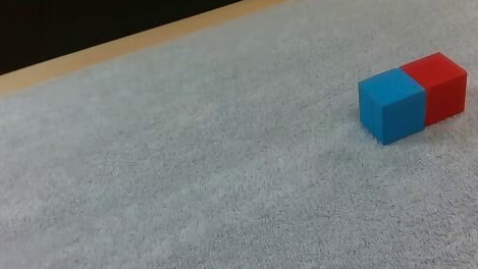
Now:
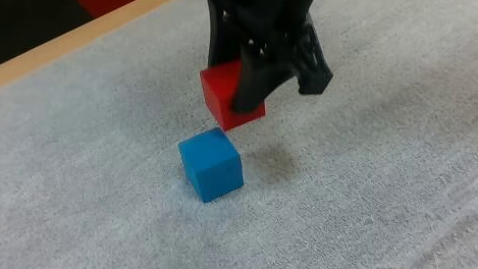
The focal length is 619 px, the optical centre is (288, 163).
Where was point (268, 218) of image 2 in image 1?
[436, 170]
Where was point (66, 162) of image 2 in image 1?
[241, 96]
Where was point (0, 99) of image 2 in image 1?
[193, 40]
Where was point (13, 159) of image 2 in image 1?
[194, 88]
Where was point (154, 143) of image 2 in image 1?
[327, 89]
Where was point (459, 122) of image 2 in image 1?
out of view
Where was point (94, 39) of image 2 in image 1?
[286, 0]
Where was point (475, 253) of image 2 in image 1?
out of view
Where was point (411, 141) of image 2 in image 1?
out of view
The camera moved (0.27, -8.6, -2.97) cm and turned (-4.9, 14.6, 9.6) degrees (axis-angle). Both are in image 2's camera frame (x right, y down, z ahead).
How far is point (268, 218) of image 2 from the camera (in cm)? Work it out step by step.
In image 1: (436, 170)
Lens distortion: small
Corrected for the turn = (436, 170) rotated by (4.9, -14.6, -9.6) degrees = (271, 106)
Disparity in y = 106 − 218 = -112 px
Pixels from centre = 106 − 163 = -57 px
Depth = (focal length × move down − pixels from centre × move ahead) ÷ disparity = (619 × (-8.6) − (-57) × (-2.97)) ÷ (-112) = (-5323.4 − 169.29) ÷ (-112) = -5492.69 ÷ (-112) = 49.0 cm
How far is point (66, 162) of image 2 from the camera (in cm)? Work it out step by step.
In image 1: (241, 96)
Lens distortion: small
Corrected for the turn = (241, 96) rotated by (4.9, -14.6, -9.6) degrees = (58, 60)
Disparity in y = 60 − 162 = -102 px
Pixels from centre = 60 − 163 = -103 px
Depth = (focal length × move down − pixels from centre × move ahead) ÷ disparity = (619 × (-8.6) − (-103) × (-2.97)) ÷ (-102) = (-5323.4 − 305.91) ÷ (-102) = -5629.31 ÷ (-102) = 55.2 cm
